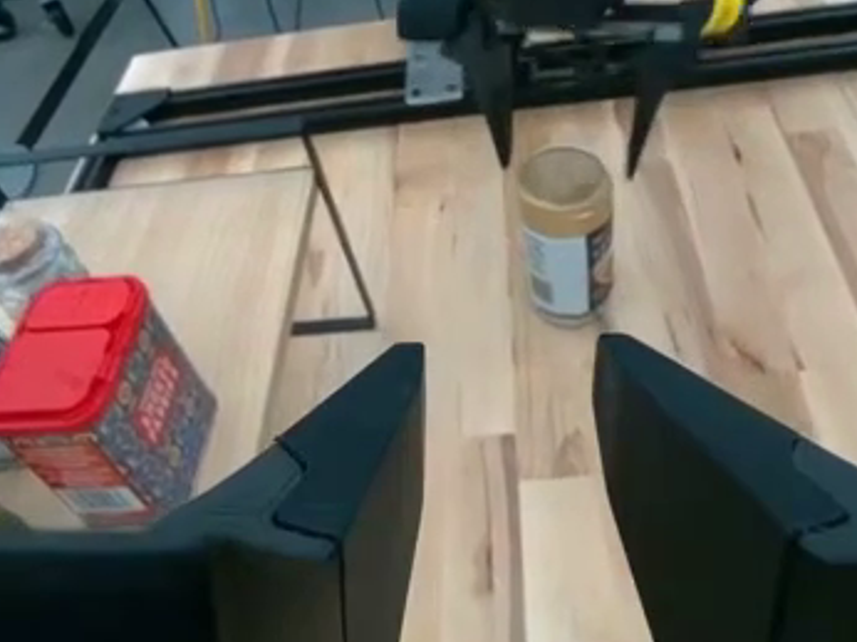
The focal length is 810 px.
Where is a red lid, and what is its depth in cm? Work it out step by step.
Position in the image: (58, 368)
Endpoints: (27, 435), (105, 277)
Size in pixels = √((105 − 27)² + (435 − 277)²) = 176 px
Actual size ≈ 6.3 cm
Depth = focal length × actual size ÷ size in pixels = 810 × 6.3 ÷ 176 = 29.0 cm
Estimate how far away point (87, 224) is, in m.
0.457
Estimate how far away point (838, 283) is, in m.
0.526
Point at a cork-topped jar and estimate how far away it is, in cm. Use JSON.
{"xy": [26, 259], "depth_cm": 36.0}
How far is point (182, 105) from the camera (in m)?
0.775
